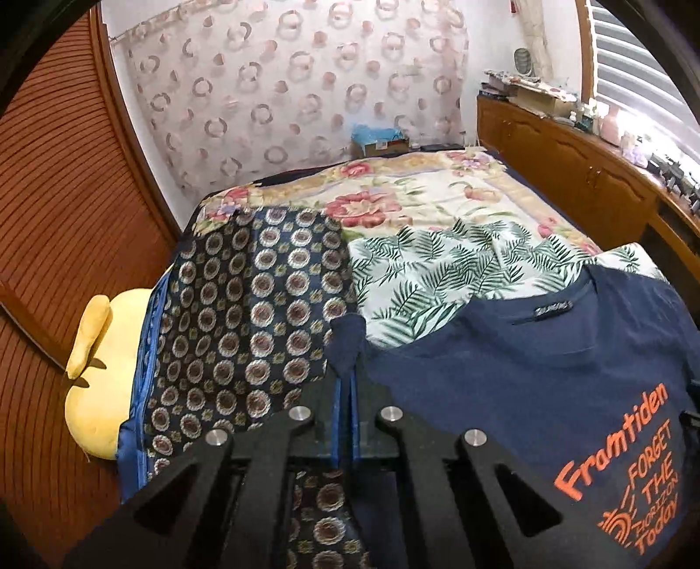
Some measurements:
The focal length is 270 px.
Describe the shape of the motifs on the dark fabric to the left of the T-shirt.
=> The large motifs are round, like medallions.
Distance of the leaf-print sheet near (x=420, y=280) from the lens?
=> approx. 56.2 cm
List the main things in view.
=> Bed, curtain, patterned fabrics, T-shirt, yellow soft object, wooden cabinet, window blinds, gripper
Does the camera see the point near (x=245, y=315) from a shorter distance than the spot at pixel (x=477, y=80)? Answer yes or no.
=> yes
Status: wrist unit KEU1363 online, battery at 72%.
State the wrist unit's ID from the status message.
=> KEU1363
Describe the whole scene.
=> This is a bedroom seen past a dark gripper, with a floral-covered bed in front of a sheer, ring-patterned curtain. Fabrics and a navy T-shirt are spread out in the foreground, and a soft yellow object sits against the wood-look panelling on the left. A wooden cabinet with assorted items on top runs along the right side beneath a window with blinds.
